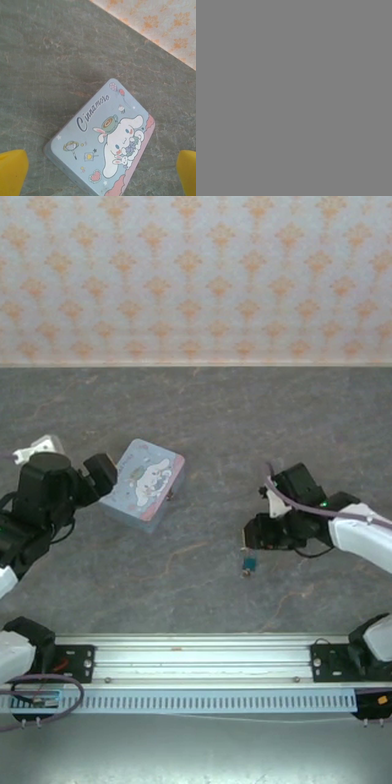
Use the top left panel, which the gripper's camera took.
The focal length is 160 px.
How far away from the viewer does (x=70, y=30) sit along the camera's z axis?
1.316ft

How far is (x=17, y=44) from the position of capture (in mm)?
322

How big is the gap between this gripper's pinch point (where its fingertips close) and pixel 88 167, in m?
0.143

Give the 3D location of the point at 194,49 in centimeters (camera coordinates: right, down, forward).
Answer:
(35.7, -18.1, 58.6)

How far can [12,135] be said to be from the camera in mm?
260

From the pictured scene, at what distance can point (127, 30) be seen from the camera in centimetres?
51.5

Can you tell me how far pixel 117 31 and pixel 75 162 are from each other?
0.408m

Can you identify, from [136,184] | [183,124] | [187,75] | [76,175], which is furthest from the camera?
[187,75]

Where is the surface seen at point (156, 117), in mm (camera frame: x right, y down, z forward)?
(160, 51, 431)

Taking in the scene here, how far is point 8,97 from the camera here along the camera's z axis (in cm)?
27.8

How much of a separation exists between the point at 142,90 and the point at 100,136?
0.243m

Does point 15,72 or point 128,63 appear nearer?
point 15,72

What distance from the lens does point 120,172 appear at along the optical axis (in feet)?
0.789

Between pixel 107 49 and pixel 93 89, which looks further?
pixel 107 49

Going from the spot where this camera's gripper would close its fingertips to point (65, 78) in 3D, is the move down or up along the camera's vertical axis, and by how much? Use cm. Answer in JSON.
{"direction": "up", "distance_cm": 7.6}

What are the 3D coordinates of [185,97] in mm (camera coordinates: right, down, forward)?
(291, -2, 529)

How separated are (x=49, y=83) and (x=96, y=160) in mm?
179

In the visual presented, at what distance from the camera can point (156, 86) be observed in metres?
0.478

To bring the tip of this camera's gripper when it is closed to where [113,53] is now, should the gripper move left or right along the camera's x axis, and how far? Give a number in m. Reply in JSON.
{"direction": "right", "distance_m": 0.041}

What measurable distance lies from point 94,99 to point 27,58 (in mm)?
167

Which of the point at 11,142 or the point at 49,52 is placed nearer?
the point at 11,142

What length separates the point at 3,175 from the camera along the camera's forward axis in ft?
0.241

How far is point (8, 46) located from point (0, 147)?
0.620ft

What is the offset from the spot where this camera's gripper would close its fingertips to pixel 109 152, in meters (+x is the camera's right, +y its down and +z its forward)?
(0.016, 0.049, 0.151)

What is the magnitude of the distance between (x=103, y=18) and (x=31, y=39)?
9.48 inches

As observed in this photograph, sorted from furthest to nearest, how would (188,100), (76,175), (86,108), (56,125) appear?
(188,100), (56,125), (86,108), (76,175)

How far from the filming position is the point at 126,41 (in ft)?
1.610
